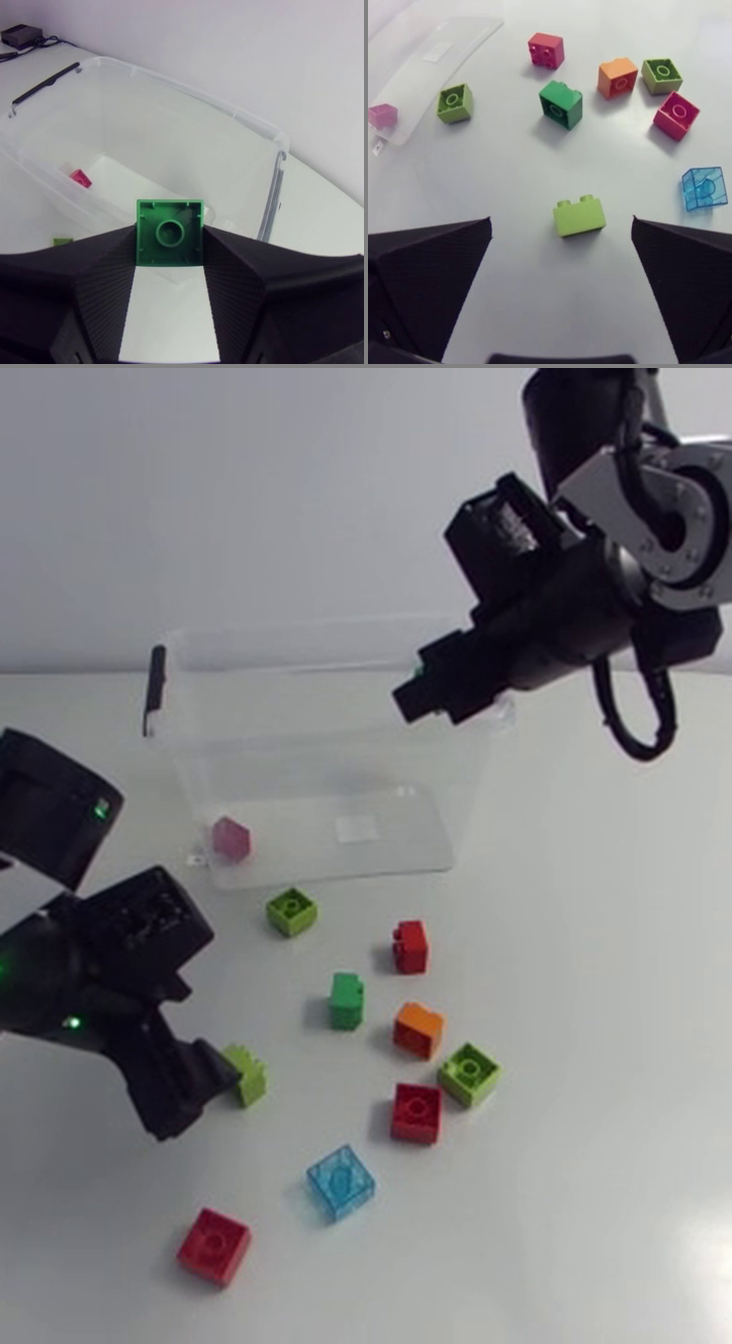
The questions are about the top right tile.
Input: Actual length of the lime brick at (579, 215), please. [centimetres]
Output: Approx. 3.2 centimetres.
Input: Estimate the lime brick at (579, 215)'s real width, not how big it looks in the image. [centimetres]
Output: Approx. 2.0 centimetres.
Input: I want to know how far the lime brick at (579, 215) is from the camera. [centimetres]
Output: Approx. 14.4 centimetres.
